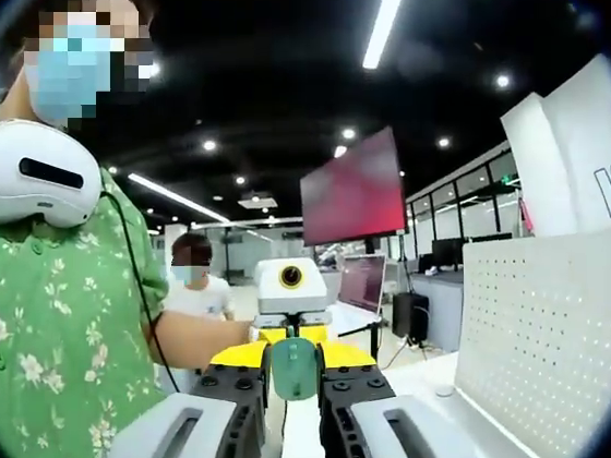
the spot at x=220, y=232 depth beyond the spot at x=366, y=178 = 4.34 metres
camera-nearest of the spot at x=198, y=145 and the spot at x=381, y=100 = the spot at x=381, y=100
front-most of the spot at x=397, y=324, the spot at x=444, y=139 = the spot at x=397, y=324
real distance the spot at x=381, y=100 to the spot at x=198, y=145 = 2.55 metres
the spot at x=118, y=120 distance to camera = 1.92 metres
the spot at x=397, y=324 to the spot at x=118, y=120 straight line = 4.34 metres
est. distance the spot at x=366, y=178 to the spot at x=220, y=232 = 4.86 metres
